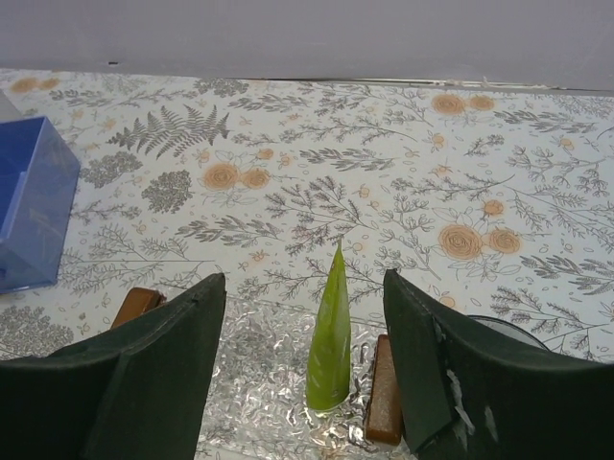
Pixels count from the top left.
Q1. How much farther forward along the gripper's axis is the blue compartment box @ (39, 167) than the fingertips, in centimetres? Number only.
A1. 20.2

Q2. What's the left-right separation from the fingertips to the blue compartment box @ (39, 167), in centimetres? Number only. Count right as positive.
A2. -26.1

